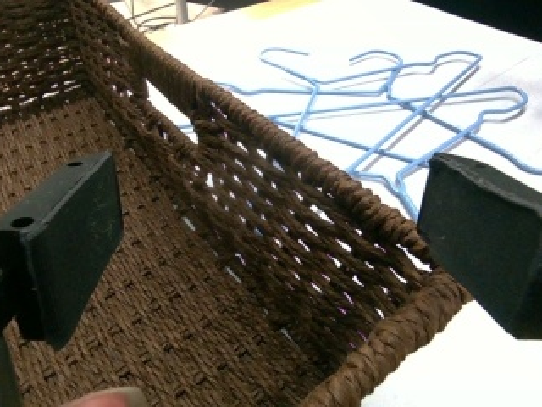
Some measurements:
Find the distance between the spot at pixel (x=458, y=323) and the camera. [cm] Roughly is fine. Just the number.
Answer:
23
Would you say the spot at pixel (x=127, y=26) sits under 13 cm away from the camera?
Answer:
No
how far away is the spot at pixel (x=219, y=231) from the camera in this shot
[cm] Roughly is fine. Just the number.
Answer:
23
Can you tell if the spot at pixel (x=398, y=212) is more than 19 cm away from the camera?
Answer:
No
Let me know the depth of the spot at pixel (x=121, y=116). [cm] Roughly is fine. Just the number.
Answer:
31
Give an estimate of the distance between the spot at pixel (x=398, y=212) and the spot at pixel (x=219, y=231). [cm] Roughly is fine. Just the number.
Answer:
13
